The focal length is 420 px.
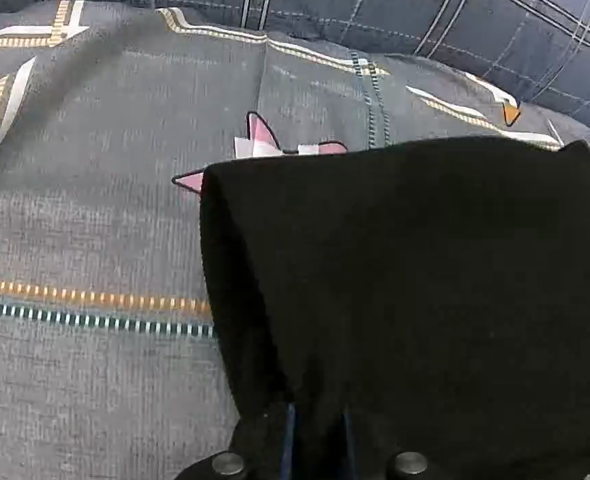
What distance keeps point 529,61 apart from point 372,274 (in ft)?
1.165

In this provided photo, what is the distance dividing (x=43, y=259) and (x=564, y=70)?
0.483 meters

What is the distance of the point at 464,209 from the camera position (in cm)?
15.4

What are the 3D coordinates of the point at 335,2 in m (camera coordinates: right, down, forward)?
(0.029, -0.185, 0.286)

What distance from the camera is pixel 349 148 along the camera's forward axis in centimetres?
23.3

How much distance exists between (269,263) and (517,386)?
101mm

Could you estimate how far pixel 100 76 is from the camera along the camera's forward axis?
0.661 ft

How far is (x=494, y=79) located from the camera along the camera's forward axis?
36.9cm

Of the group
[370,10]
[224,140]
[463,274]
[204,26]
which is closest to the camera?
[463,274]

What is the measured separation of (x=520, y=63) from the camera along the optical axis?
0.351m

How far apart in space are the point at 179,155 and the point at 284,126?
0.204 feet

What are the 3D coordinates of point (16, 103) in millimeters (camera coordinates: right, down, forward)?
(-130, -66, 155)

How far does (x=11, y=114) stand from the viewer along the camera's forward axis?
154 millimetres

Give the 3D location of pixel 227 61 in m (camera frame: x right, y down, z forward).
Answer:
(-0.043, -0.112, 0.243)

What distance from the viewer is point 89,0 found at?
23.9cm

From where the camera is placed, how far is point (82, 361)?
0.138m

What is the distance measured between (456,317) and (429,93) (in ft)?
0.721

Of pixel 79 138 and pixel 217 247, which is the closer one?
pixel 217 247

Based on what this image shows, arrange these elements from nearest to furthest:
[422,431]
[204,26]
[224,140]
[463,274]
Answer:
[422,431] → [463,274] → [224,140] → [204,26]

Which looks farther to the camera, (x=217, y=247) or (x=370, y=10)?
(x=370, y=10)

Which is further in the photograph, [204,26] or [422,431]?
[204,26]

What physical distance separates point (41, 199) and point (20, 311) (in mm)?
51

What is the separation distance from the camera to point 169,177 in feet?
0.611
